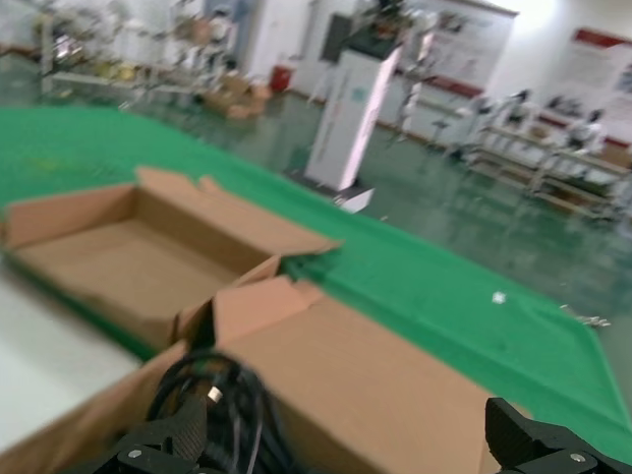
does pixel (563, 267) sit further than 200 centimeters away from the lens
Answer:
Yes
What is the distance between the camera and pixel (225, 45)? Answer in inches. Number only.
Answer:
201.3
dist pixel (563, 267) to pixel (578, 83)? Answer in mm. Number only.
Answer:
3344
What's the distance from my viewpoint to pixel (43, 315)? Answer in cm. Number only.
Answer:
37.5
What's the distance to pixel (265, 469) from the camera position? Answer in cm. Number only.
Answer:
26.7
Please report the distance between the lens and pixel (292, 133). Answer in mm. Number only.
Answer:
4880
